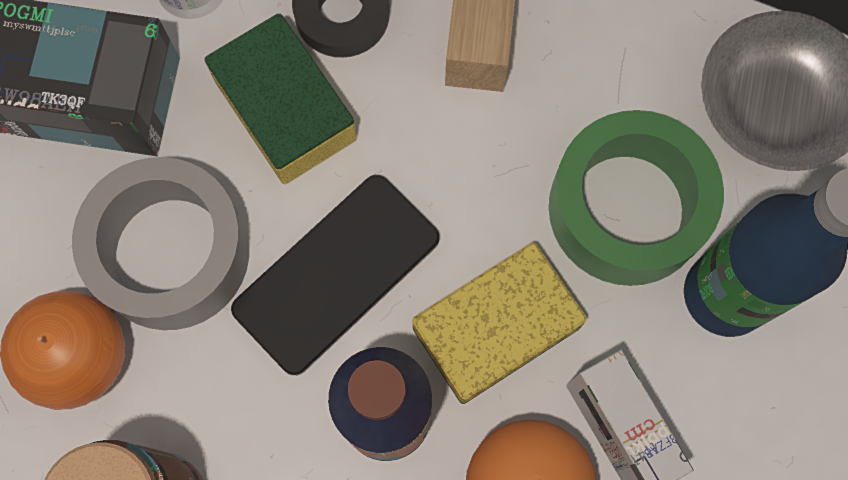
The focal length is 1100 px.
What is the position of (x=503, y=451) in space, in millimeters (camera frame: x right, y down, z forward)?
(47, 126, 654)

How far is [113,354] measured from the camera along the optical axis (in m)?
0.689

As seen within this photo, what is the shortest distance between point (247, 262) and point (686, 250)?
29.3 centimetres

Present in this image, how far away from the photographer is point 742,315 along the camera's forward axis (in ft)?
2.205

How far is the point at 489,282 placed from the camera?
0.715 metres

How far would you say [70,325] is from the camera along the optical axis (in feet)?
2.208

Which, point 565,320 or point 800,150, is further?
point 800,150

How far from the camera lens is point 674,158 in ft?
2.416

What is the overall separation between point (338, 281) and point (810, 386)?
32.3cm

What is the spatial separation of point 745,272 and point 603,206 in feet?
0.531

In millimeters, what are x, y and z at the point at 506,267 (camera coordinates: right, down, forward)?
(54, 18, 717)

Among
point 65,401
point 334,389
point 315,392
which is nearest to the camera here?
point 334,389

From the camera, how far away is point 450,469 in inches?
28.24

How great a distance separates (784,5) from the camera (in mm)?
1222

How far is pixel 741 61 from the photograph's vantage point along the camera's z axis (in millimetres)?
781

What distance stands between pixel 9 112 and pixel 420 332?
1.009ft

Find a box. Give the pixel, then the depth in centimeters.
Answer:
[627, 422], 65.6 centimeters

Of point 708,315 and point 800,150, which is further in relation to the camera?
point 800,150
